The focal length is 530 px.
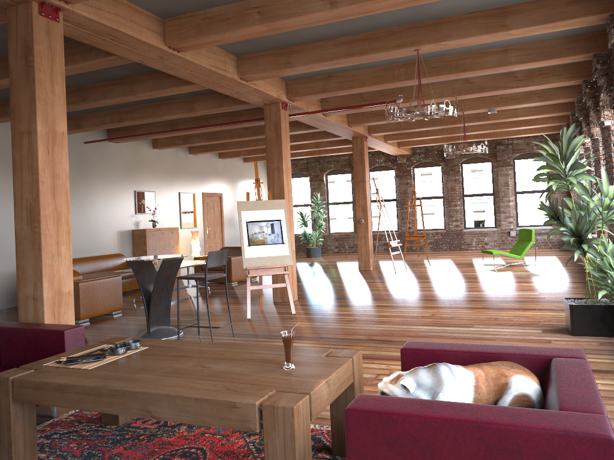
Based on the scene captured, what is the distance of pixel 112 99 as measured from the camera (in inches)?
301

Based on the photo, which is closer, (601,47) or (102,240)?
(601,47)

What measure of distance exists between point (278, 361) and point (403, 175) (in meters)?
14.4

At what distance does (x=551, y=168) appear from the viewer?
17.3 ft

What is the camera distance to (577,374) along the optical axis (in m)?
2.18

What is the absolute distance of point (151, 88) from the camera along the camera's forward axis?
288 inches

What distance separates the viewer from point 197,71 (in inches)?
247

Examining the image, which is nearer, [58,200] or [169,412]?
[169,412]

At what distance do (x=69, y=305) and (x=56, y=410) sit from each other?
828 millimetres

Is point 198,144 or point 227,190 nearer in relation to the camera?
point 198,144

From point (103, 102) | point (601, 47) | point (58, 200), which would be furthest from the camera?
point (103, 102)

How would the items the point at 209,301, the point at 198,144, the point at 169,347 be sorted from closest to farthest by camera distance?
the point at 169,347, the point at 209,301, the point at 198,144

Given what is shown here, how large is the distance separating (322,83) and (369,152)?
30.8 feet

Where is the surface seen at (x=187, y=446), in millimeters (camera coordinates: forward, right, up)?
(3030, -679, -1376)

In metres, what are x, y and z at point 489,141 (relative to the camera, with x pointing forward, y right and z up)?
(15.71, 5.40, 1.91)

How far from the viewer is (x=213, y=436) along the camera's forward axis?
3.15m

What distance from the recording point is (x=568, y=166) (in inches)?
209

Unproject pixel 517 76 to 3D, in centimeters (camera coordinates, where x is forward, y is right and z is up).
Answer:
(821, 326, 200)

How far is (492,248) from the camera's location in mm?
15707

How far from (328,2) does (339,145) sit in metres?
9.30

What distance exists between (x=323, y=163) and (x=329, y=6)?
13048 mm

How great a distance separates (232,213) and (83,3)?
11738 millimetres

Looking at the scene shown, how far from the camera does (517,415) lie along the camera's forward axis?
5.83 feet
